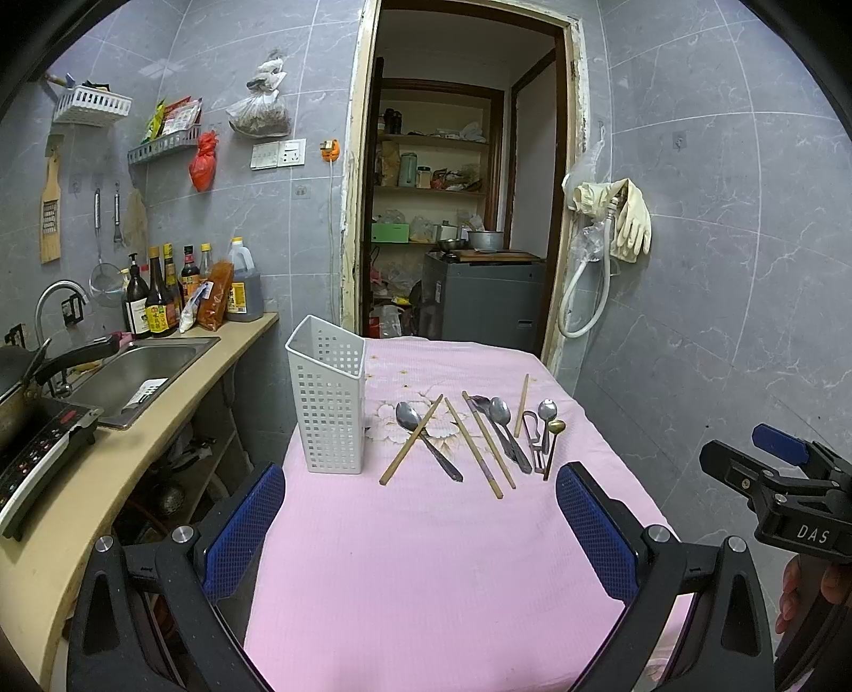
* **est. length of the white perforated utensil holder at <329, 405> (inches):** 7.6
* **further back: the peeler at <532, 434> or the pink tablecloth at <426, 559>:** peeler
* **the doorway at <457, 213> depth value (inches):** 81.8
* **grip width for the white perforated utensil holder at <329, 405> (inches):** 3.0
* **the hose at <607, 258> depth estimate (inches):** 31.9
